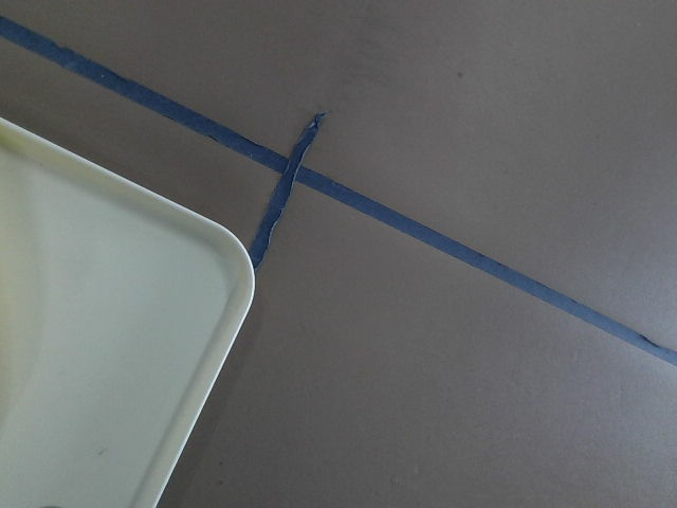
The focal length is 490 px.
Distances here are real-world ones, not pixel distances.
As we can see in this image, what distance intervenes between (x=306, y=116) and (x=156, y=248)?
114mm

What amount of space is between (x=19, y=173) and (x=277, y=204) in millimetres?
128

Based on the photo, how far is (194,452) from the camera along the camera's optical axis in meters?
0.259

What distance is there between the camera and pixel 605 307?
14.04 inches

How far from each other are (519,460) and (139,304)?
25.8 centimetres

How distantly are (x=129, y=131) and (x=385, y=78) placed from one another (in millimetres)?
155

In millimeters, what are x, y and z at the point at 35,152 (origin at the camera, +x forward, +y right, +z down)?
(239, -148, -51)

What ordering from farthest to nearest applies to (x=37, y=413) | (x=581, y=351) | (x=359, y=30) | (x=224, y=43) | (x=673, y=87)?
(x=673, y=87), (x=581, y=351), (x=359, y=30), (x=224, y=43), (x=37, y=413)

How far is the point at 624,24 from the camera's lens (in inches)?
14.97

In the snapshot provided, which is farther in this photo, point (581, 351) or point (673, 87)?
point (673, 87)

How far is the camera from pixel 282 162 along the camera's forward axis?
0.934 feet

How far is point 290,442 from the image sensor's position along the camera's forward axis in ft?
0.906

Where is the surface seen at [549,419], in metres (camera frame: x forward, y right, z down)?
(0.335, 0.143, 0.111)

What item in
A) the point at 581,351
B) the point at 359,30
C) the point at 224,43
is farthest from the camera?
the point at 581,351

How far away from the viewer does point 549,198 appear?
346 mm

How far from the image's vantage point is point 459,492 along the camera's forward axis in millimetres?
309

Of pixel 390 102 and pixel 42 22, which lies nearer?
pixel 42 22

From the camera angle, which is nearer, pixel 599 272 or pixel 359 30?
pixel 359 30

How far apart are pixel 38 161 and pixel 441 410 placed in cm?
26.4

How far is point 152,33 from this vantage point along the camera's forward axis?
0.872ft

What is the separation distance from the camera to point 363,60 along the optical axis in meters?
0.305

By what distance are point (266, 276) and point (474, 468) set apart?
18.1 centimetres

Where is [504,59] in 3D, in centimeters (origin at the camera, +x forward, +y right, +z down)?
(34.0, 11.4, -13.6)
